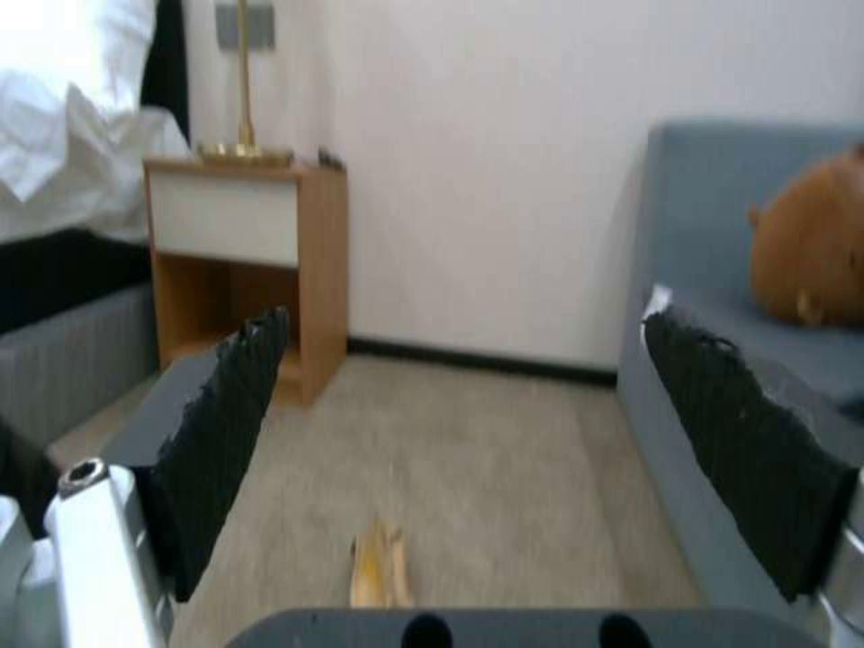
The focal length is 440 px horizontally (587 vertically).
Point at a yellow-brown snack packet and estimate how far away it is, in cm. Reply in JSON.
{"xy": [379, 567], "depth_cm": 64.1}
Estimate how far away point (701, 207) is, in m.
1.039
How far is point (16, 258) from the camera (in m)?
0.829
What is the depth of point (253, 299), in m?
1.355
